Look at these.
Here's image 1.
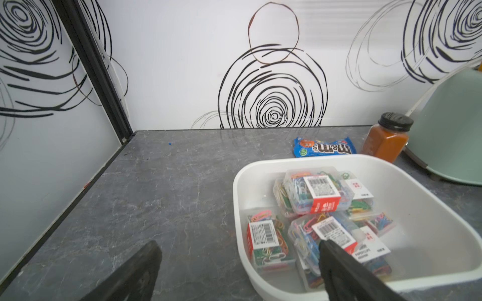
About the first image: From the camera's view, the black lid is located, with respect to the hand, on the right.
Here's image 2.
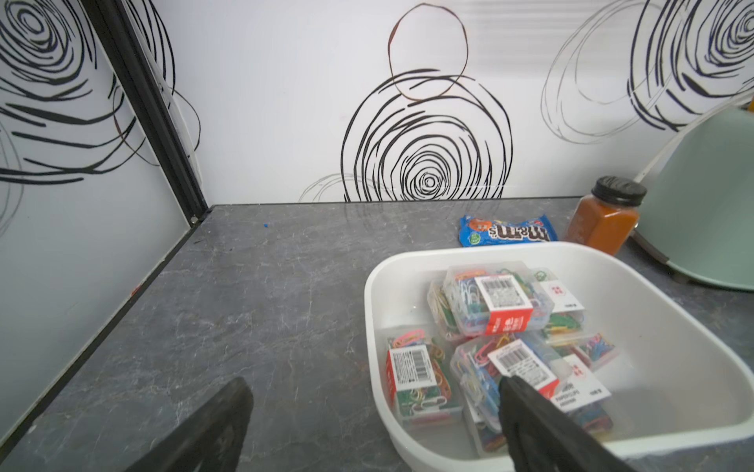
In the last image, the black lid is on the right.
